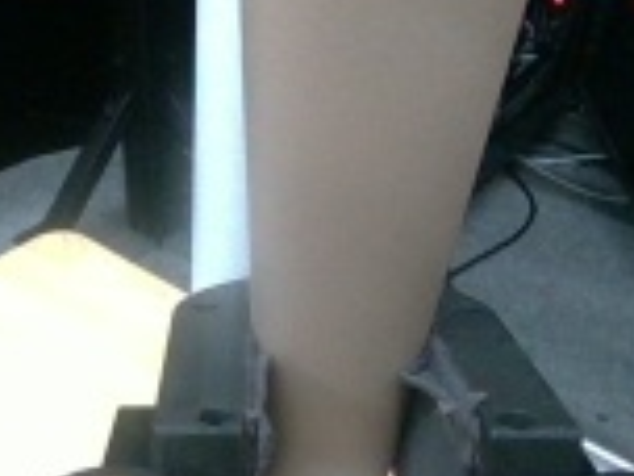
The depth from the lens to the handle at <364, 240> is 78 mm.
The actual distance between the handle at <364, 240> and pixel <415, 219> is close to 4 mm.
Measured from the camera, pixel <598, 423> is 1337 mm away.
